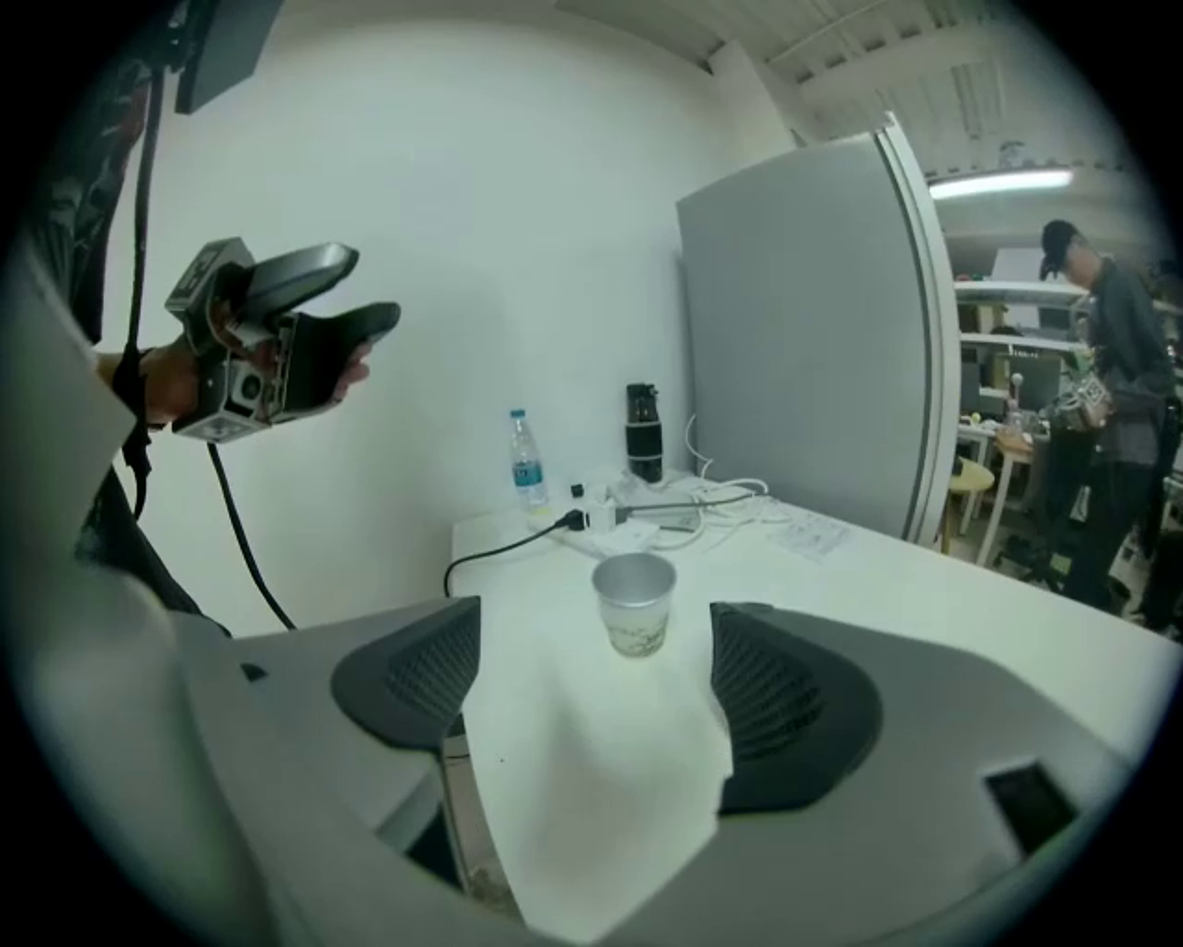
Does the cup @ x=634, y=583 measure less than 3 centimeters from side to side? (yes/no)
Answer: no
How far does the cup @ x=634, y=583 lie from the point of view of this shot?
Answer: Close to 26.9 centimeters.
